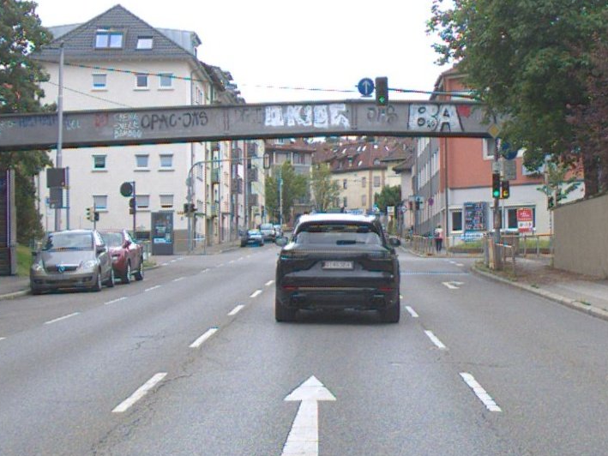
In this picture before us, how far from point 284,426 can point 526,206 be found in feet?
218

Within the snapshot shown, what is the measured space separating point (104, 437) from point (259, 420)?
1394mm

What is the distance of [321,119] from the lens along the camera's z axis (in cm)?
5428

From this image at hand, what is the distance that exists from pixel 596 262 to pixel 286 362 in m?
21.7

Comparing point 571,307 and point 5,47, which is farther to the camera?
point 5,47

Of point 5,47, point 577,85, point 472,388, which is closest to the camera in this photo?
point 472,388

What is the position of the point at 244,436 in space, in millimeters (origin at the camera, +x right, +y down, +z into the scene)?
(-425, 1451, 10129)

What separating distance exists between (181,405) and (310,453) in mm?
2912

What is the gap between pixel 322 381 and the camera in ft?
44.7

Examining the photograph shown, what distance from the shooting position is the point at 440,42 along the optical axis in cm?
4404

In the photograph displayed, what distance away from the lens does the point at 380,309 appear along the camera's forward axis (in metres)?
21.1

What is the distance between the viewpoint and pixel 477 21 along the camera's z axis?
1527 inches

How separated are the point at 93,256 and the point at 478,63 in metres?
11.9

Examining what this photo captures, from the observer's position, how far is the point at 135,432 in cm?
1056

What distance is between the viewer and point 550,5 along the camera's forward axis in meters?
34.7

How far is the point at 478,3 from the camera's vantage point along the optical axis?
38.5 meters

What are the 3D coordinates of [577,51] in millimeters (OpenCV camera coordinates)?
(6619, -4064, 33144)

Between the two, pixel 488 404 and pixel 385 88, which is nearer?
pixel 488 404

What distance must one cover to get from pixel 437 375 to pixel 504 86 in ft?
84.6

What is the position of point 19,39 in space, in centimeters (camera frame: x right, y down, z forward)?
(-1257, -798, 6189)

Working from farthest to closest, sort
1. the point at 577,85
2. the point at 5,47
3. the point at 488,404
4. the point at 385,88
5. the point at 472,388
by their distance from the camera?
the point at 5,47
the point at 385,88
the point at 577,85
the point at 472,388
the point at 488,404

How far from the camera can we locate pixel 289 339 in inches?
735
